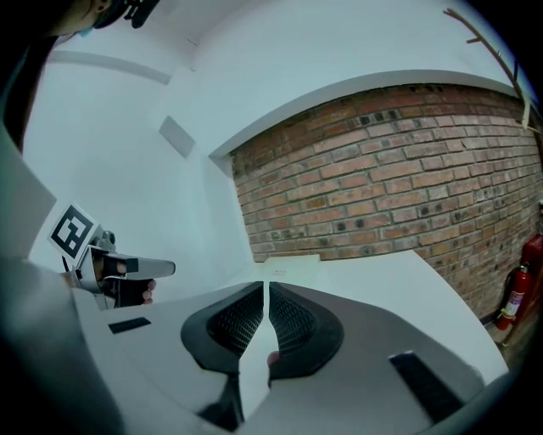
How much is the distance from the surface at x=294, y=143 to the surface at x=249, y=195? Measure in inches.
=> Approximately 14.2 inches.
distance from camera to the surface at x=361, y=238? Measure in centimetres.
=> Roughly 46.1 centimetres from the viewpoint.
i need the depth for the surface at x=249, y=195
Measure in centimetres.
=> 70.1 centimetres, roughly.
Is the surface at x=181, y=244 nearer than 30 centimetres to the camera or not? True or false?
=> false
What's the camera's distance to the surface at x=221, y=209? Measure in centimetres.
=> Roughly 64.3 centimetres.
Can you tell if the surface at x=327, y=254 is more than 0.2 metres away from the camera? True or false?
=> true
